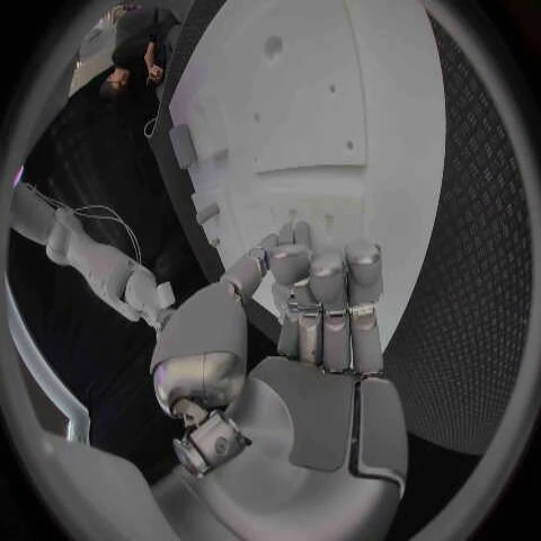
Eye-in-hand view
Which one is farther, camera-wise: the surface at (302, 135) or the surface at (216, 212)?
The surface at (216, 212).
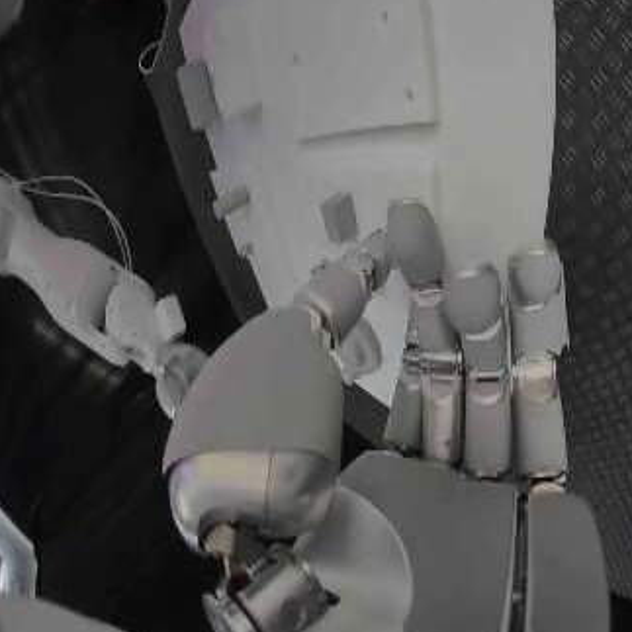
Which one is farther, camera-wise: the surface at (222, 257) or the surface at (492, 120)?
The surface at (222, 257).
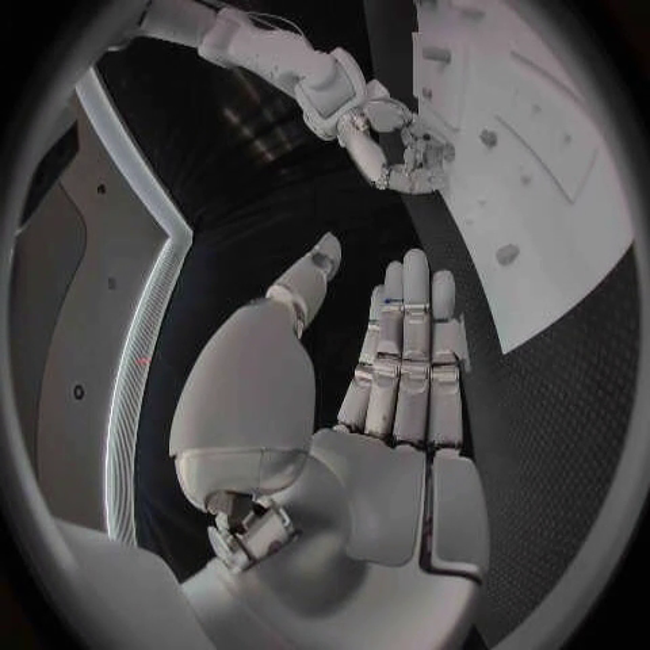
Which one is farther, camera-wise: the surface at (448, 263) or the surface at (429, 243)?
The surface at (429, 243).
